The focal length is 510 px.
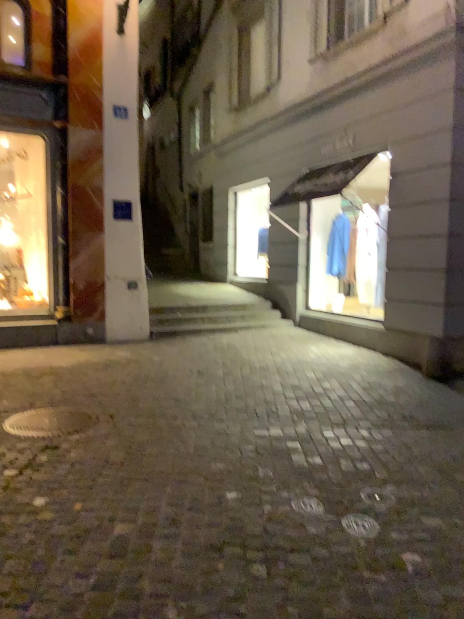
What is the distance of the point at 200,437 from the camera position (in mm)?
3582

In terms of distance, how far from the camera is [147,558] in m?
2.19

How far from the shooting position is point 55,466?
3.07 m

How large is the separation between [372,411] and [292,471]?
1.47 meters

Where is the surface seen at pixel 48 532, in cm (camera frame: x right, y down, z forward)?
(-85, 106, 238)

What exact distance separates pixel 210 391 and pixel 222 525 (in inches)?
90.6

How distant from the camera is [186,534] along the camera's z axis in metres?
2.38

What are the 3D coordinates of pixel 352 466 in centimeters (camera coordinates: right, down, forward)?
(74, 100, 314)

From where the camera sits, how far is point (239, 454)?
3.29 meters

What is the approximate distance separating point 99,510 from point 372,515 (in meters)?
1.37

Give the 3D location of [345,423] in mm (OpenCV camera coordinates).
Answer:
(882, 927, 3955)

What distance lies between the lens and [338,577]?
6.84 feet

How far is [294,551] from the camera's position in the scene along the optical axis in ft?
7.43

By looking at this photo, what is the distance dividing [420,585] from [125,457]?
1.85m

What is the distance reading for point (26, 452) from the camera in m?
3.29

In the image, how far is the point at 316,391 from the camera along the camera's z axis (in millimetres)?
4828
